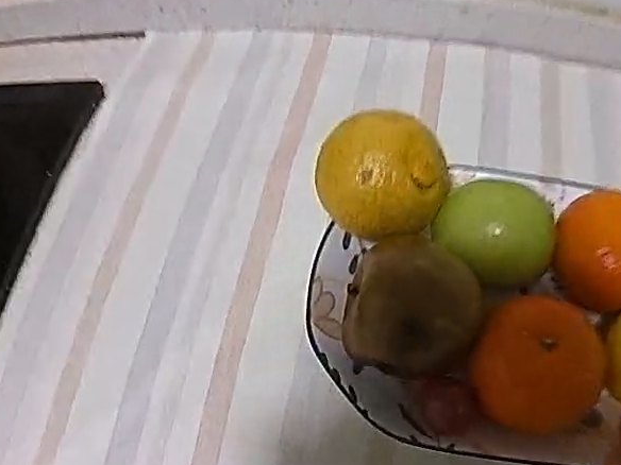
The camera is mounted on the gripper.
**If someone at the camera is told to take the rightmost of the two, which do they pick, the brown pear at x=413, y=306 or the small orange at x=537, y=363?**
The small orange

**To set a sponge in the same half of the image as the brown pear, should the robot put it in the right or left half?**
Right

